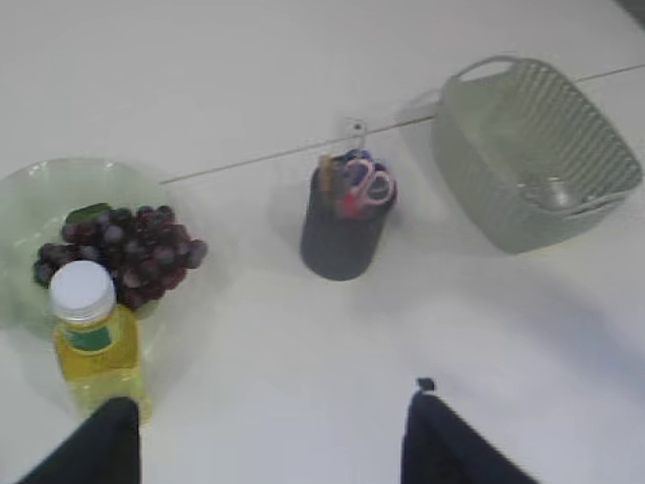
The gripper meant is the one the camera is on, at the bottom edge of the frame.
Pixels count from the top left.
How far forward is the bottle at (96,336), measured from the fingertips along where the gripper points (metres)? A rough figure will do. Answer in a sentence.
Moving straight along its axis, the tool tip reaches the level of the bottle at (96,336) after 0.31 m.
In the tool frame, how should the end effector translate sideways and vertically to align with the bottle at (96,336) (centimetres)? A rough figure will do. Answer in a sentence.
The in-plane displacement from the gripper axis to the bottle at (96,336) amounts to 12 cm to the left and 13 cm down.
